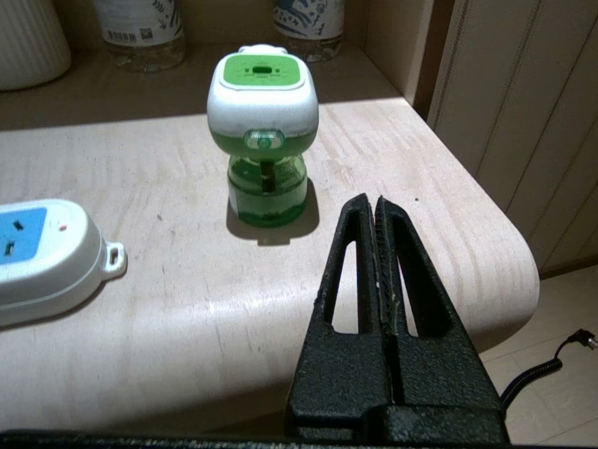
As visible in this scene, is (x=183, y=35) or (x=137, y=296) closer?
(x=137, y=296)

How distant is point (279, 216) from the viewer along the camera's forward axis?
9.14 inches

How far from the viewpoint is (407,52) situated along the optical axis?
1.112 ft

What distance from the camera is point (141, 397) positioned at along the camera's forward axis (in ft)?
0.621

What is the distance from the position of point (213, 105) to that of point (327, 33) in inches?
10.21

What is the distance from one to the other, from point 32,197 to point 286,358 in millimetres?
182

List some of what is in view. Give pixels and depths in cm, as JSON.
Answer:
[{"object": "plug", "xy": [582, 337], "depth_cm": 100.0}, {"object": "power strip", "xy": [7, 259], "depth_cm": 17.9}]

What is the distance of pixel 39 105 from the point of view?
0.337 metres

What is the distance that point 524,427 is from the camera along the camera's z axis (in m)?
0.857

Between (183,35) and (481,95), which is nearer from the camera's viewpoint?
(183,35)

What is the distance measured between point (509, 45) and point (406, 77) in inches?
14.37

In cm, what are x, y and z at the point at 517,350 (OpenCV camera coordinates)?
(57.0, 33.0, 98.8)

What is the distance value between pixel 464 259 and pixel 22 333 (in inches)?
8.71

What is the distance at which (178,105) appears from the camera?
1.115 ft

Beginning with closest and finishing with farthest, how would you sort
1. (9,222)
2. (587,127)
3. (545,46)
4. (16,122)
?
1. (9,222)
2. (16,122)
3. (545,46)
4. (587,127)

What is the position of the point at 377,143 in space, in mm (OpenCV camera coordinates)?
(61, -63, 304)

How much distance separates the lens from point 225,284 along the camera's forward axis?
0.209 metres

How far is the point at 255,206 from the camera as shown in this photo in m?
0.226
